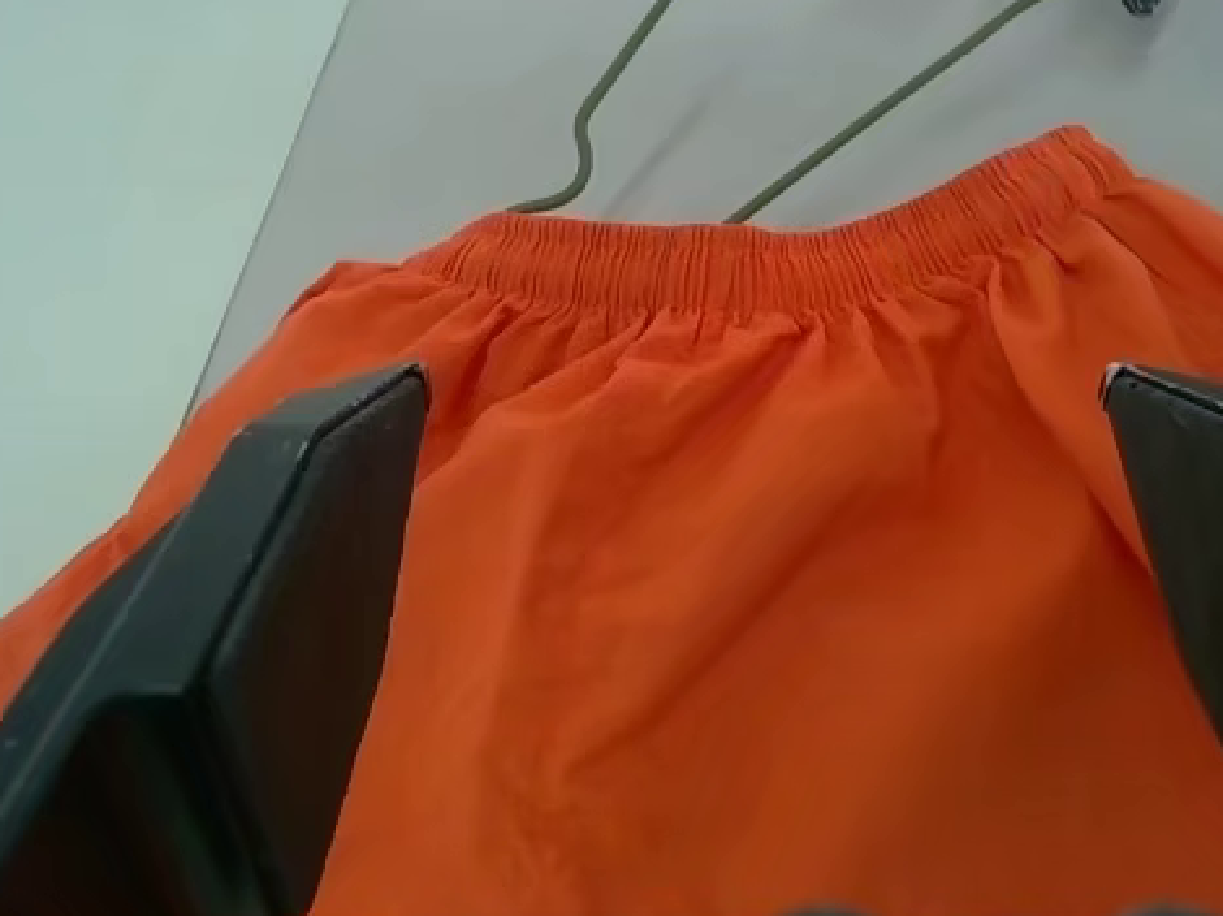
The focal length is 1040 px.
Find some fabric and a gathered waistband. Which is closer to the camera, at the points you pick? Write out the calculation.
Fabric: at (781, 620), depth ≈ 23.6 cm
Gathered waistband: at (740, 269), depth ≈ 29.6 cm
Compare the depths: 23.6 < 29.6
Answer: fabric
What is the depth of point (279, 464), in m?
0.074
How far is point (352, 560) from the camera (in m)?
0.080
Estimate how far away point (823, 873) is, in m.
0.205
